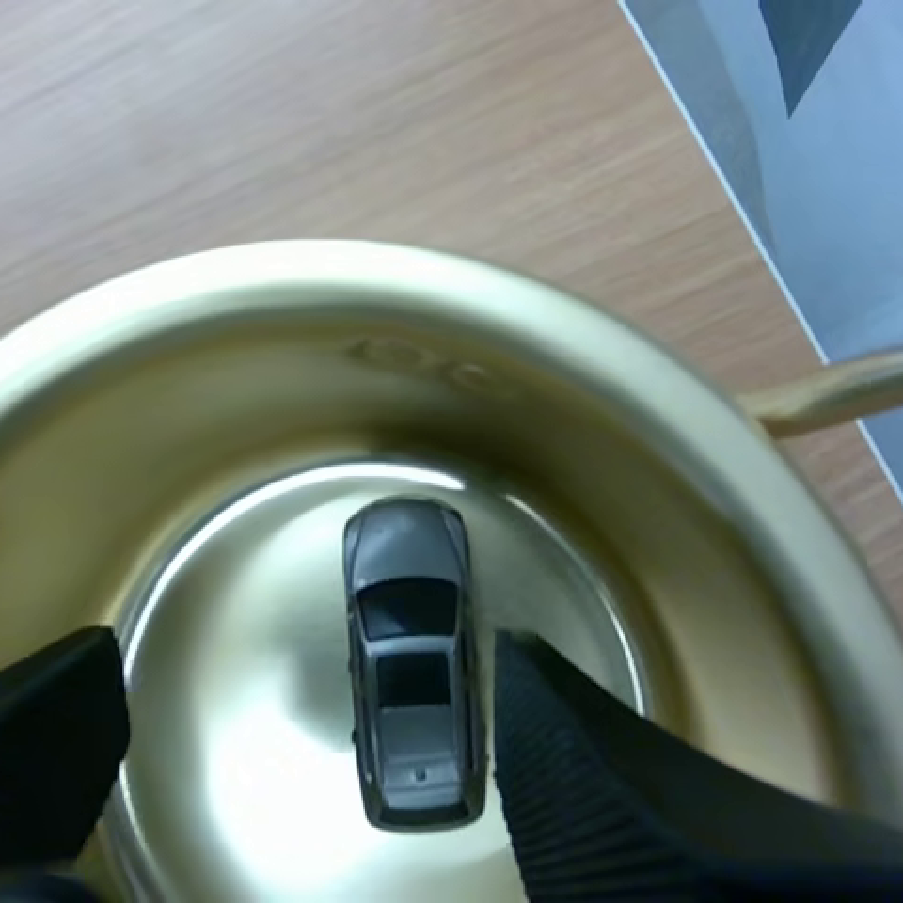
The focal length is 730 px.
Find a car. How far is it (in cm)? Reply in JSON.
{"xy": [412, 649], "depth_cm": 13.0}
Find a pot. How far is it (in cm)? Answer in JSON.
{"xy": [149, 465], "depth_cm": 13.9}
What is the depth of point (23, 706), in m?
0.09
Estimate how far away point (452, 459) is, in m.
0.15
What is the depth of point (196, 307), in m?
0.10
